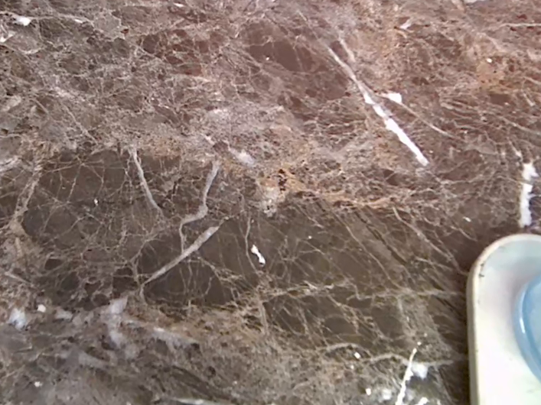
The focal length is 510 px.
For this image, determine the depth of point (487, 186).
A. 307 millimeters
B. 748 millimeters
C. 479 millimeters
A
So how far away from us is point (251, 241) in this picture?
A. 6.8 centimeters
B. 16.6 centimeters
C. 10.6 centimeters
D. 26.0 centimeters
D
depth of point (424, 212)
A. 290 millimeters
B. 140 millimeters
A
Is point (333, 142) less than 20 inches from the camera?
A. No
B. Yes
B
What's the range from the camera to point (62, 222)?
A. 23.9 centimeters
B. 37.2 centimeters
A
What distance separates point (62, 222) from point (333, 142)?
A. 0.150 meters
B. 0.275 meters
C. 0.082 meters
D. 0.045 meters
A
